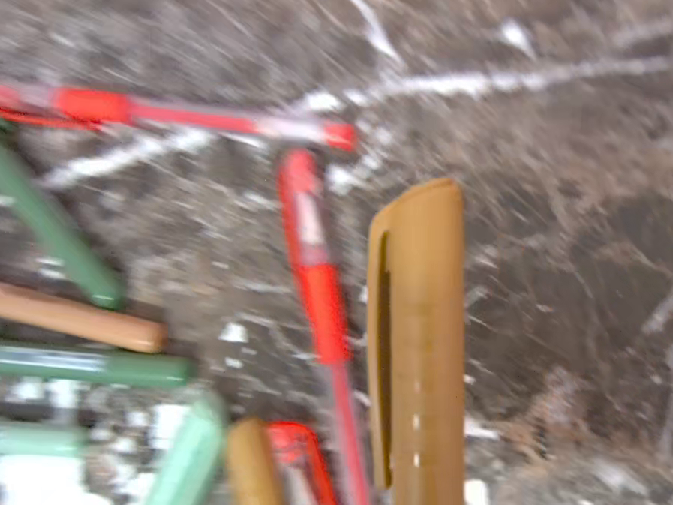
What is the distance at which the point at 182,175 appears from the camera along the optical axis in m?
0.198

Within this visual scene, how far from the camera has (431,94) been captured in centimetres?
16.6

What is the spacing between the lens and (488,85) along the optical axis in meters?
0.159

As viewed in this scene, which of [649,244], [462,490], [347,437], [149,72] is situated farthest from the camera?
[149,72]

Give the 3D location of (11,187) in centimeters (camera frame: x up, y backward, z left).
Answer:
(2.2, -21.1, 11.7)

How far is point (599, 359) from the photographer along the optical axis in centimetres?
13.9

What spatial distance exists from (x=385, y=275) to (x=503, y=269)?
2.84 inches

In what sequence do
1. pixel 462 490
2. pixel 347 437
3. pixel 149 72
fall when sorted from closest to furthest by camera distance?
pixel 462 490
pixel 347 437
pixel 149 72

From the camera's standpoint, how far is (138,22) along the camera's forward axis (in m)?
0.211

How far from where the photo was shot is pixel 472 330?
0.154 m

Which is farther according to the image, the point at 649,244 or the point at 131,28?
the point at 131,28

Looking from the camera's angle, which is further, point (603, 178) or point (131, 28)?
point (131, 28)

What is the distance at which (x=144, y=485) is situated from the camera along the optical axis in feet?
0.627

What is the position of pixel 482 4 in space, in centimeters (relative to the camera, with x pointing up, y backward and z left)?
(7.6, -16.3, -4.9)

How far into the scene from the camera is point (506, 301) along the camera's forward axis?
151mm

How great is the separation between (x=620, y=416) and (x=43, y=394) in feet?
0.674

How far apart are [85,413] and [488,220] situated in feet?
0.527

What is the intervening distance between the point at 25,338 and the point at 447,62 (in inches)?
7.30

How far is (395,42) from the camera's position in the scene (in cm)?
17.3

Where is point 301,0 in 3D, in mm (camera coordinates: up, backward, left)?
(84, -187, 11)

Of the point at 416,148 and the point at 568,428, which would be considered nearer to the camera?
the point at 568,428

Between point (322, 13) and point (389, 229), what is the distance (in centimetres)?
12.3

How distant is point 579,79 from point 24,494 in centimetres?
24.1
